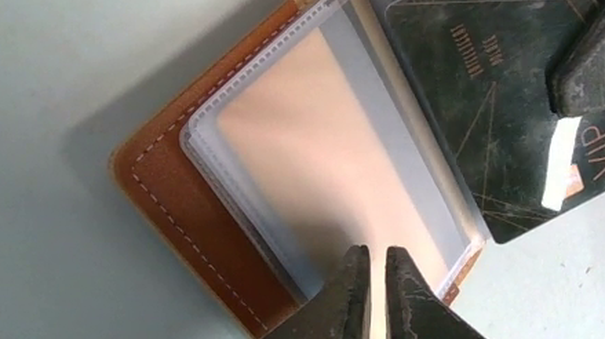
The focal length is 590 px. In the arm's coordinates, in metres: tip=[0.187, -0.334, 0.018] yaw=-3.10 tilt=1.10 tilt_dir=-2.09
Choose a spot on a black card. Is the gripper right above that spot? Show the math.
Black card: pixel (489, 22)
Where the gripper would land: (339, 255)
Error right in the picture: about 0.020 m
Error up in the picture: about 0.059 m
Picture right, in the arm's axes = (cos(yaw), sin(yaw)) = (cos(-3.10), sin(-3.10)) = (-0.999, -0.042)
Picture up, in the arm's axes = (-sin(yaw), cos(yaw)) = (0.042, -0.999)
Move = error right * picture right + error up * picture up = 0.020 * (-0.999, -0.042) + 0.059 * (0.042, -0.999) = (-0.018, -0.060) m
New position = tip + move = (0.187, -0.334) + (-0.018, -0.060) = (0.169, -0.394) m
Distance to move = sqrt((-0.018)^2 + (-0.060)^2) = 0.063 m
Lined up (within 0.02 m)? 0.063 >= 0.02, so no
